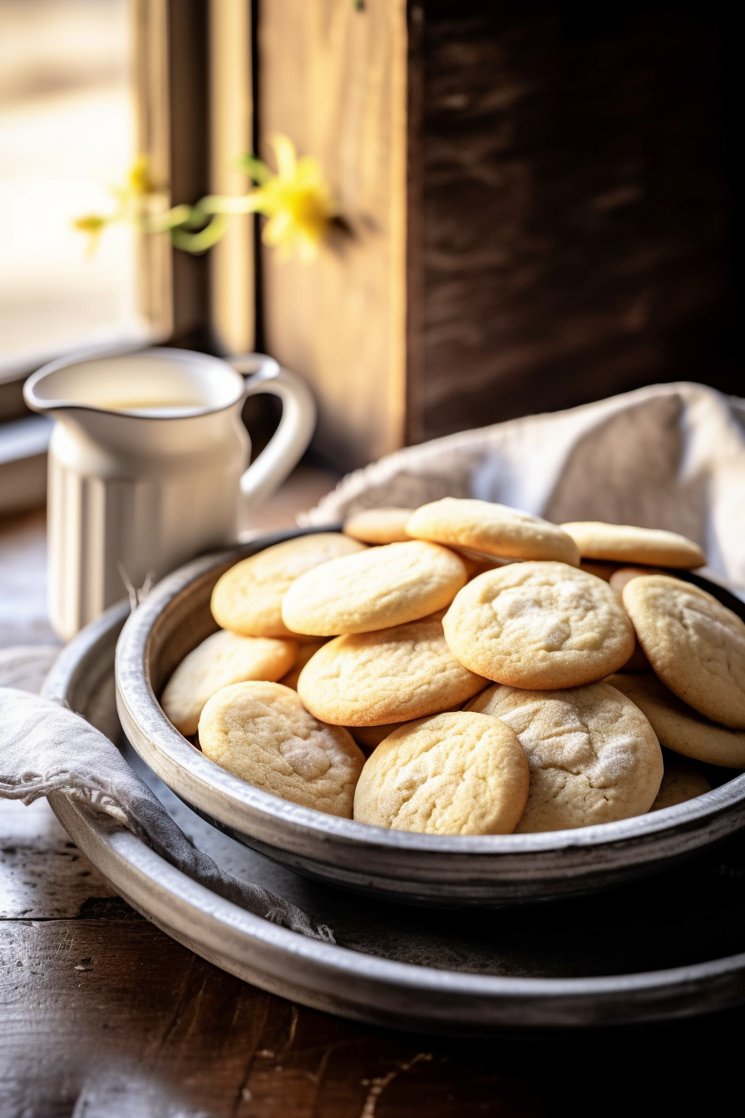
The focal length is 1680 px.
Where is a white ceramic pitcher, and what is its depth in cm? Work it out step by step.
Location: (153, 465)
Edges: (51, 566), (263, 356)
Size in the image = √((263 - 51)² + (566 - 356)²) = 298 px
True size ≈ 11.8 cm
Distance from the camera = focal length × true size / size in the image = 1680 × 11.8 / 298 = 66.5 cm
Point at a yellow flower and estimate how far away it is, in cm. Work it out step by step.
Location: (293, 202)
Edges: (287, 136), (302, 259)
Size in the image = √((302 - 287)² + (259 - 136)²) = 124 px
True size ≈ 6.0 cm
Distance from the camera = focal length × true size / size in the image = 1680 × 6.0 / 124 = 81.3 cm
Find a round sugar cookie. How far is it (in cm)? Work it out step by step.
Location: (579, 754)
Edges: (488, 690), (651, 804)
Size in the image = √((651 - 488)² + (804 - 690)²) = 199 px
True size ≈ 6.4 cm
Distance from the camera = focal length × true size / size in the image = 1680 × 6.4 / 199 = 54.0 cm
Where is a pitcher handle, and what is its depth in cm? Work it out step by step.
Location: (286, 429)
Edges: (269, 496), (273, 359)
Size in the image = √((273 - 269)² + (496 - 359)²) = 137 px
True size ≈ 5.8 cm
Distance from the camera = focal length × true size / size in the image = 1680 × 5.8 / 137 = 71.1 cm
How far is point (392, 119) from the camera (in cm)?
76.8
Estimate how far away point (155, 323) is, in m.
0.920
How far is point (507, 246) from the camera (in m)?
0.814
